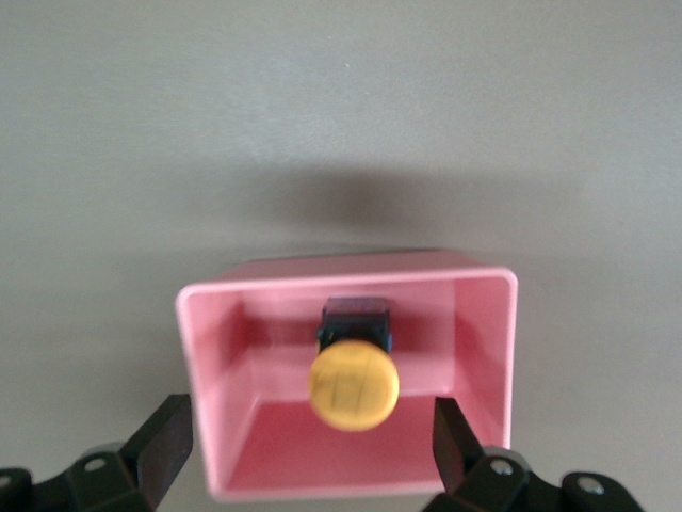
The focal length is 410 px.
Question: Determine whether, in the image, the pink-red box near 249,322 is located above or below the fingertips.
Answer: above

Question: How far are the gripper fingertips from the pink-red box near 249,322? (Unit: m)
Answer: 0.100 metres

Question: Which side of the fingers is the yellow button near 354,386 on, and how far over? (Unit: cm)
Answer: right: 1.5 centimetres

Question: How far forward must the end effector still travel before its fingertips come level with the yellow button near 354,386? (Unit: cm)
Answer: 1.0 centimetres

